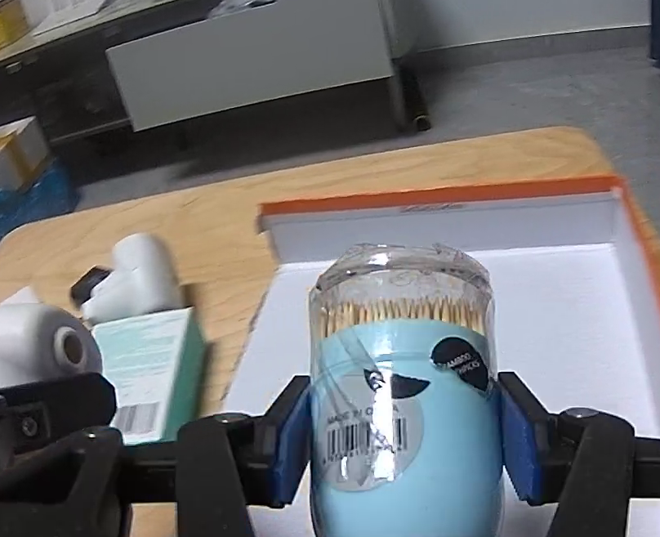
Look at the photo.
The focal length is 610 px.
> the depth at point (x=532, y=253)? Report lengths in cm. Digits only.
36.0
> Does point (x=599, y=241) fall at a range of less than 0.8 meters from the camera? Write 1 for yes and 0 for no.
1
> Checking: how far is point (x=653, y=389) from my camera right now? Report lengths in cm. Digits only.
25.0
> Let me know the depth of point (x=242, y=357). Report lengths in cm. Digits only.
35.0
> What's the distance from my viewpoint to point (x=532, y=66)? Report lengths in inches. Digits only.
62.3
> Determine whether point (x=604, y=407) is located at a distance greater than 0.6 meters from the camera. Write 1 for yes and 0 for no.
0
